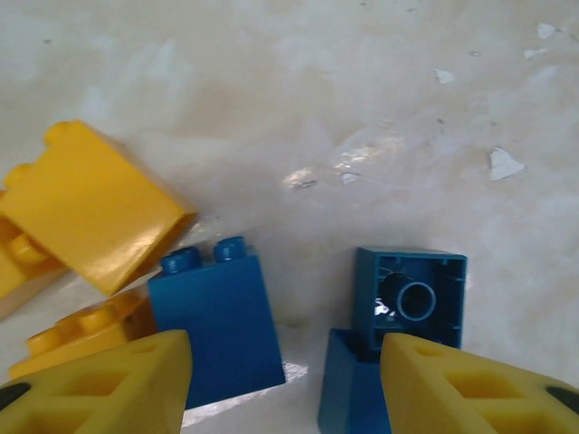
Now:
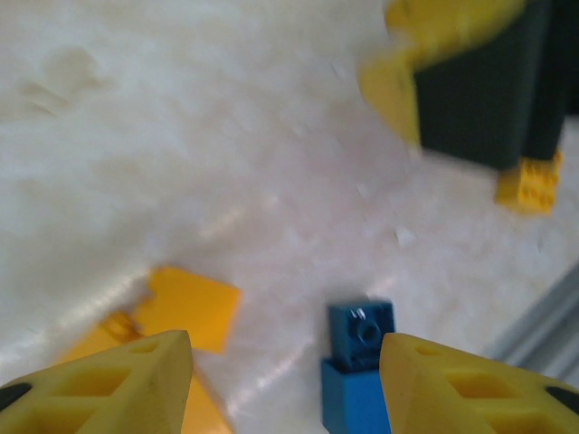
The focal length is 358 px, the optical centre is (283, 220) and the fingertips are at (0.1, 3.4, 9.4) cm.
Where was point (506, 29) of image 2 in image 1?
out of view
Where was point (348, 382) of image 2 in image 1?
[363, 368]
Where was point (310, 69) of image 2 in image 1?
out of view
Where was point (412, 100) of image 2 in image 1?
out of view
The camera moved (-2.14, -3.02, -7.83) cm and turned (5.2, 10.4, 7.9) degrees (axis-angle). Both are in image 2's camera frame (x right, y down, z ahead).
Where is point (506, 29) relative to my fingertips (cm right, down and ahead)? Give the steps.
Same point in image 1: out of view, so can't triangulate
Depth by eye ≈ 9.6 cm
Right of the camera = (x − centre x) × depth ÷ focal length = (506 − 283) × 9.6 ÷ 358 = 6.0 cm
Down from the camera = (y − centre y) × depth ÷ focal length = (29 − 220) × 9.6 ÷ 358 = -5.1 cm
From the fingertips = (right, down, depth) − fingertips = (6.0, -5.1, 9.6) − (0.1, 3.4, 9.4) = (5.9, -8.5, 0.2) cm
Would the fingertips close on that exact spot? no
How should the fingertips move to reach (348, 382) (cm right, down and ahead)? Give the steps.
Same point in image 1: (363, 368)
Lens distortion: small
With the camera's turn undone = (363, 368) rotated by (-5.2, -10.4, -7.9) degrees = (321, 394)
Disparity in x = 321 − 348 = -27 px
Pixels from centre = 321 − 283 = 38 px
Depth = (focal length × move right − pixels from centre × move ahead) ÷ disparity = (358 × (-2.14) − 38 × (-7.83)) ÷ (-27) = (-766.12 − (-297.54)) ÷ (-27) = -468.58 ÷ (-27) = 17.4 cm
Right of the camera = (x − centre x) × depth ÷ focal length = (348 − 283) × 17.4 ÷ 358 = 3.2 cm
Down from the camera = (y − centre y) × depth ÷ focal length = (382 − 220) × 17.4 ÷ 358 = 7.9 cm
From the fingertips = (right, down, depth) − fingertips = (3.2, 7.9, 17.4) − (0.1, 3.4, 9.4) = (3.1, 4.5, 8.0) cm
Would the fingertips close on that exact spot? no
